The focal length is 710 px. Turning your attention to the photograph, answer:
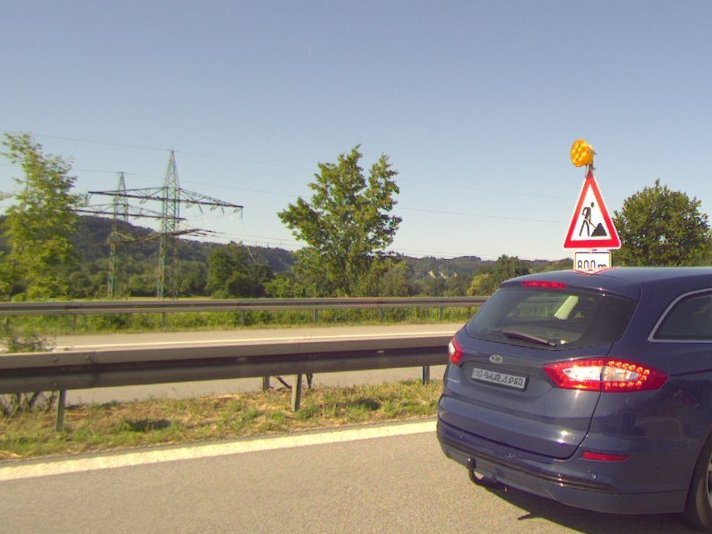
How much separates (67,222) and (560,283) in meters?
21.3

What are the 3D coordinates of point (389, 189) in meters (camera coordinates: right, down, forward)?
(1.36, -2.93, 28.09)

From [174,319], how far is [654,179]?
28.4 metres

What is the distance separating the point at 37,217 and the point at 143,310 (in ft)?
12.6

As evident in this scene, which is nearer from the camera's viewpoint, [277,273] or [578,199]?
[578,199]

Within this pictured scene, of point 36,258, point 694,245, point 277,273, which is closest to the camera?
point 36,258

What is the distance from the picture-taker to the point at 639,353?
349 cm

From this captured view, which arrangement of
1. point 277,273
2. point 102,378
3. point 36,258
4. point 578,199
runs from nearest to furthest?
point 102,378 < point 578,199 < point 36,258 < point 277,273

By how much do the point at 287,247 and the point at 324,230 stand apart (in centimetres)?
183

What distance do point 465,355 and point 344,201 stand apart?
74.8 feet

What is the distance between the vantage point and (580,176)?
9197mm

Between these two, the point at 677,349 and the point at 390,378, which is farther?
the point at 390,378

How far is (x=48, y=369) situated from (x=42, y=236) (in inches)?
667

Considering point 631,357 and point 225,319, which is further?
point 225,319

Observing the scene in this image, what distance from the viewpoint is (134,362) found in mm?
6340

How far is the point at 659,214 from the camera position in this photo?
38.3 m

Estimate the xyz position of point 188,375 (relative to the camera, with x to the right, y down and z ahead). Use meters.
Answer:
(-1.40, 0.89, 6.42)

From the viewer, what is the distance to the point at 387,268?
80.5 ft

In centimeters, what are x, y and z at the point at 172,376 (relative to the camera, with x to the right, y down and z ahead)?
(-152, 89, 639)

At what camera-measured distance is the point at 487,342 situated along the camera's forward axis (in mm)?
4084

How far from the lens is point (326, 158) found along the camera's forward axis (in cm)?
2847

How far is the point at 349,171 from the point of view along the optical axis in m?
28.5

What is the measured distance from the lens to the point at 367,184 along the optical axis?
91.9 feet
